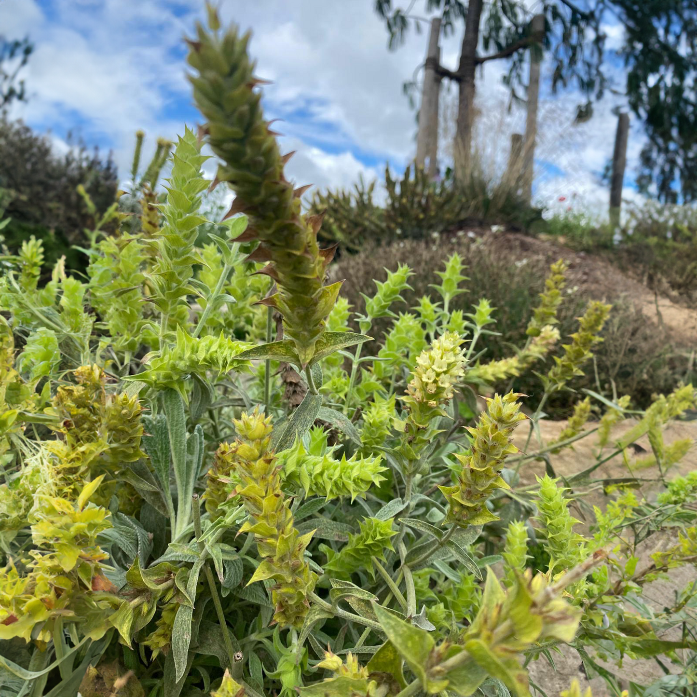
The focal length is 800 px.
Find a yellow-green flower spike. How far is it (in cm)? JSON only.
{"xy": [261, 184], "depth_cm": 26.1}
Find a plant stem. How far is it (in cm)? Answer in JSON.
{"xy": [212, 581], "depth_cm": 35.5}
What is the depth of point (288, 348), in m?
0.33
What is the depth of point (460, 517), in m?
0.36
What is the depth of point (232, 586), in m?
0.38
